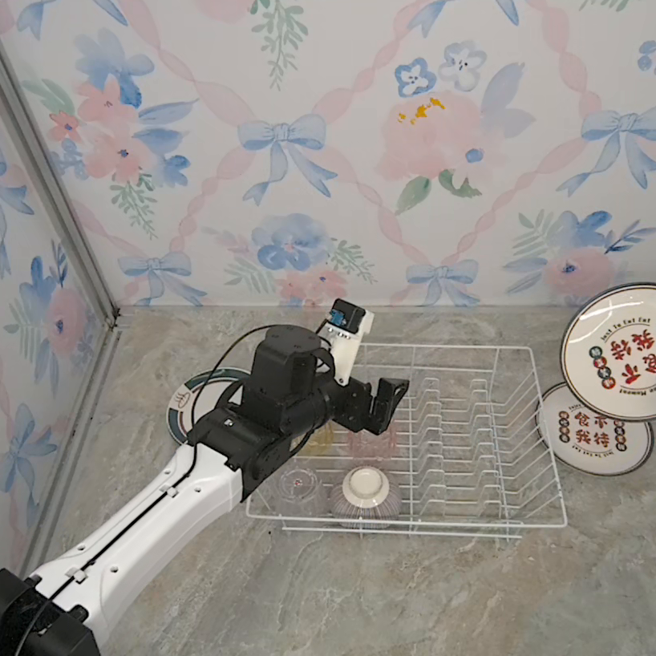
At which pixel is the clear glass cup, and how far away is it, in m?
(297, 483), 0.861 m
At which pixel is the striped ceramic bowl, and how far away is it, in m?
(366, 487), 0.893 m
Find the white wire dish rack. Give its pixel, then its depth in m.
(464, 447), 1.025 m
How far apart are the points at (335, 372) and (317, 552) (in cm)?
35.0
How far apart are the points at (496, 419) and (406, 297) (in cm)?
34.7
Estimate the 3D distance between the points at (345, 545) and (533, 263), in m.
0.659
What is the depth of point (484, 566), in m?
0.902
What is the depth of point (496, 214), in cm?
109.7
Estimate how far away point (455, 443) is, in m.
1.033
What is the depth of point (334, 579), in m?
0.886
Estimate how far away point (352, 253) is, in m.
1.162
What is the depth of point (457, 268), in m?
1.191
